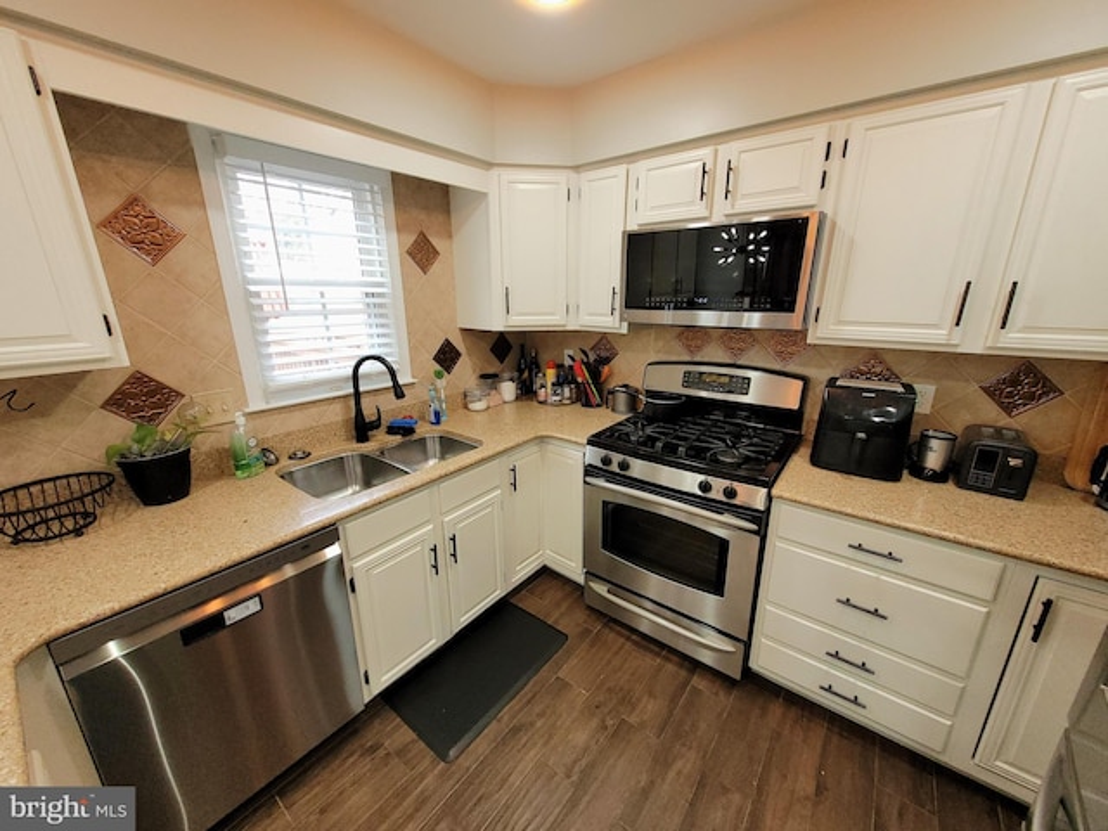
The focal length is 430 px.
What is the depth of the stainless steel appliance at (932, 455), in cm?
155.2
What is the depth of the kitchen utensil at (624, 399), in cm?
245.5
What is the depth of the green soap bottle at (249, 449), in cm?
162.8
